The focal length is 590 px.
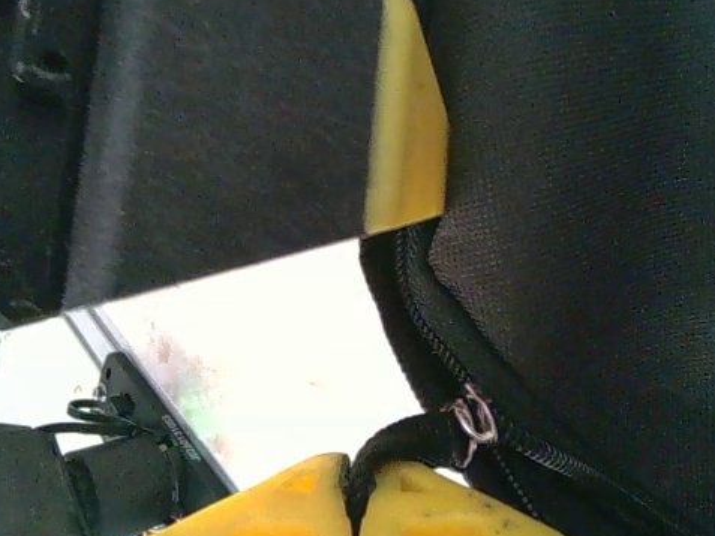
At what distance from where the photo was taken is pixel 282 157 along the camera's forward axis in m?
0.08

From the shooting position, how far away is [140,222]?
66 mm

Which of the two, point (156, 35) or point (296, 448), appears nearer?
point (156, 35)

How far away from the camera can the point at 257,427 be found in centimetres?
35.4

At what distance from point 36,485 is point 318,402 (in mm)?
158

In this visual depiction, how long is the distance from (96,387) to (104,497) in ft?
0.42

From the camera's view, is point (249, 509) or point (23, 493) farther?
point (23, 493)

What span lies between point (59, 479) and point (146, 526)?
0.07 meters

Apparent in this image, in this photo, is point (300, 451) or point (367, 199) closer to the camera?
point (367, 199)

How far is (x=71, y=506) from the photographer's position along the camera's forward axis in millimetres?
320

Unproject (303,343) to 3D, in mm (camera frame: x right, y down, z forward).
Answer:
(-30, 42, 327)

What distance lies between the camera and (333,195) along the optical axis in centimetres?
8.0

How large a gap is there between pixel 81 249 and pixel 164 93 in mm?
20

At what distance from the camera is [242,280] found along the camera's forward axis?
360 millimetres

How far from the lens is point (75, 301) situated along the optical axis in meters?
0.07

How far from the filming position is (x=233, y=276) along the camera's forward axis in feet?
1.20

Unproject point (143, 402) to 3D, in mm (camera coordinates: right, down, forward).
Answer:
(-153, 96, 419)
